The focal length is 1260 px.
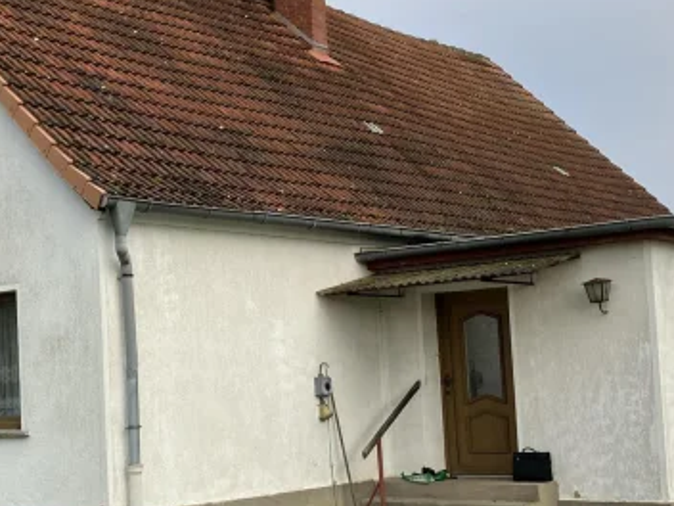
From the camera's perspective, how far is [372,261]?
45.0 feet

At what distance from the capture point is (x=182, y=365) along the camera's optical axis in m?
11.3

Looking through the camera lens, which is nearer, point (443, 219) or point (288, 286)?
point (288, 286)

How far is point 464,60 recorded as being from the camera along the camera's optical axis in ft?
78.4

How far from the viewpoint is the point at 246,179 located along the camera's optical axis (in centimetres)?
1257

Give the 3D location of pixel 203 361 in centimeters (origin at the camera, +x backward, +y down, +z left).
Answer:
(-1154, 100, 123)

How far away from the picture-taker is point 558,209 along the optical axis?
1852 centimetres

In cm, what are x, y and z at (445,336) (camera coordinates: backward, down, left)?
(-1413, 92, -118)

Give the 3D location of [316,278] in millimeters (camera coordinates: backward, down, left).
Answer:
(-13078, 268, 214)

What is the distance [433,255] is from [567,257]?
4.68ft

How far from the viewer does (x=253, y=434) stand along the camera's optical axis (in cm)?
1200

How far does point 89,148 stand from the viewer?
11094mm

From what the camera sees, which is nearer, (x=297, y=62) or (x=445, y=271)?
(x=445, y=271)

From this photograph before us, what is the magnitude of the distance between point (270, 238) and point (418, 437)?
3.06 m

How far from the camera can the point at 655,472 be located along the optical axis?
1227 centimetres

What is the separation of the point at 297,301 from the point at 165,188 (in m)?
2.16

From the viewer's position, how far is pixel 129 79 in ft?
42.9

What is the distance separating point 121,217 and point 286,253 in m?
2.55

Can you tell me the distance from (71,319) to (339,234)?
11.9ft

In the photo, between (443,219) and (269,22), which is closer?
(443,219)

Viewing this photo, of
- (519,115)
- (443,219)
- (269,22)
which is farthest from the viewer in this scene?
(519,115)

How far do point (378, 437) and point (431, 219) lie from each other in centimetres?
306

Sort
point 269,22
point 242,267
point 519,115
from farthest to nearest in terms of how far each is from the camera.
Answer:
point 519,115 → point 269,22 → point 242,267
